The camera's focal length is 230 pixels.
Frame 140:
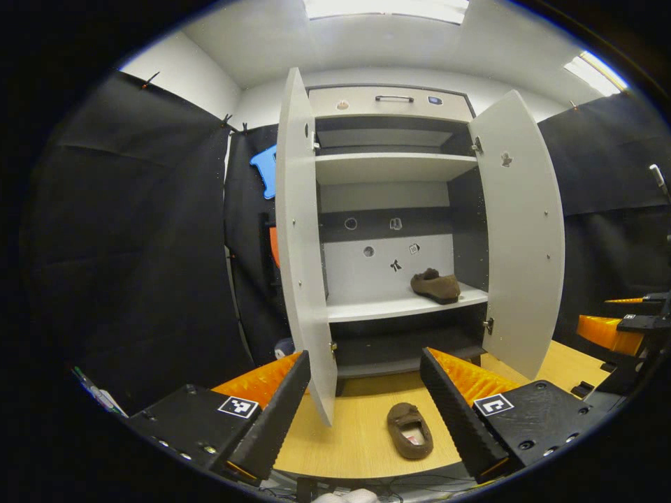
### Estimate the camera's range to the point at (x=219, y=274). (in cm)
Around 114.4 cm.

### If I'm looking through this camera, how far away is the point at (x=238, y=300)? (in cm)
Around 132.6 cm.

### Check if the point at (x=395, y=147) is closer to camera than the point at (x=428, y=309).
Nope.

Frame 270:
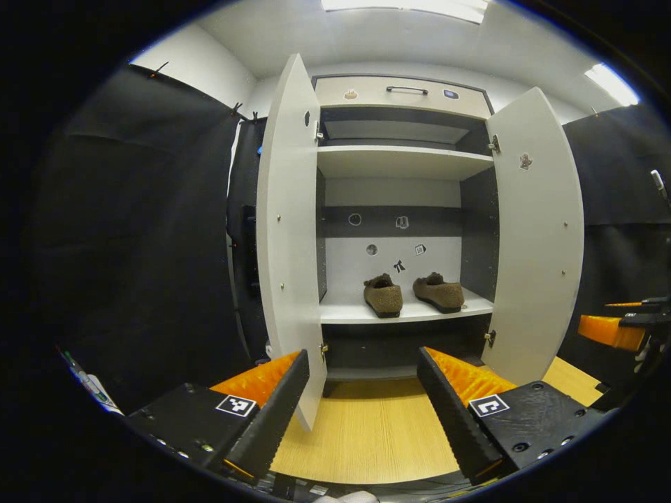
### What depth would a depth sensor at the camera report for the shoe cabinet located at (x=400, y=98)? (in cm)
Around 44.2 cm.

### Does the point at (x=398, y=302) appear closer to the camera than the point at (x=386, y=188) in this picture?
Yep.

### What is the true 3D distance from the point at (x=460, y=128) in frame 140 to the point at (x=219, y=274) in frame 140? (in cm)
Around 135.1 cm.

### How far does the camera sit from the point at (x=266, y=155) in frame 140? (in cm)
Around 128.6 cm.

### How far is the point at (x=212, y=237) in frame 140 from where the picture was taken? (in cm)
Around 112.0 cm.

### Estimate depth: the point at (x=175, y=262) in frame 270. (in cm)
Around 80.0 cm.

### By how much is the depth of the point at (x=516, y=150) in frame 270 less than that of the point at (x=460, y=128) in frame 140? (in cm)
19.5 cm.

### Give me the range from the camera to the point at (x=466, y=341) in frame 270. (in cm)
Around 60.5 cm.

